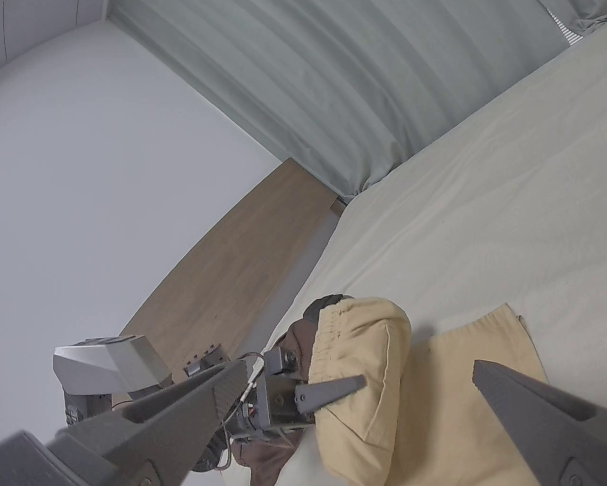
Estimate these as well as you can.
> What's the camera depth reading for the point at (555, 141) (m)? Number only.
0.302
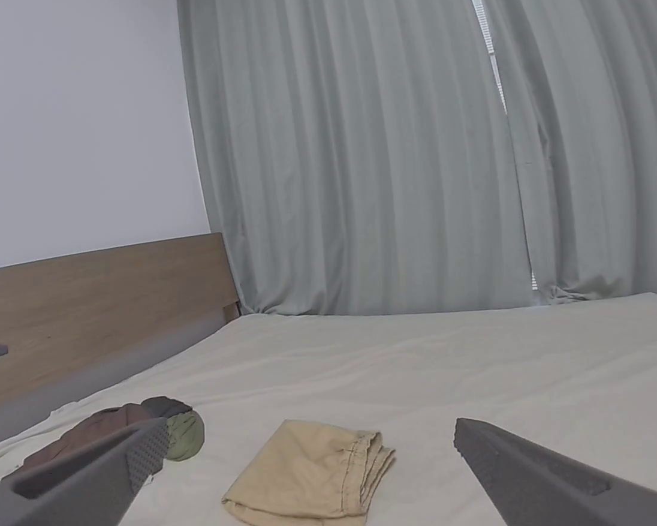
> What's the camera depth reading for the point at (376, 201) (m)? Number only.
1.331
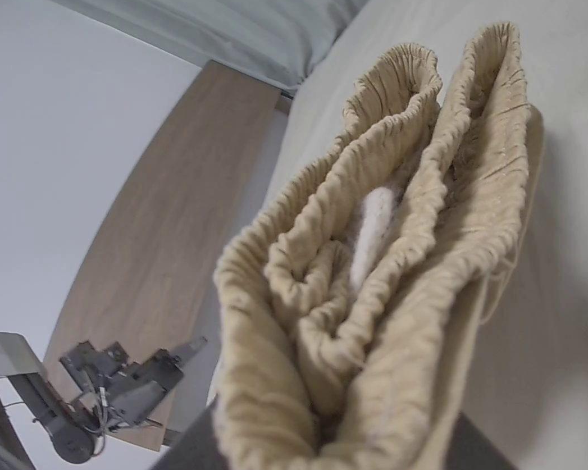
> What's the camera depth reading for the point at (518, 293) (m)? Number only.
0.172
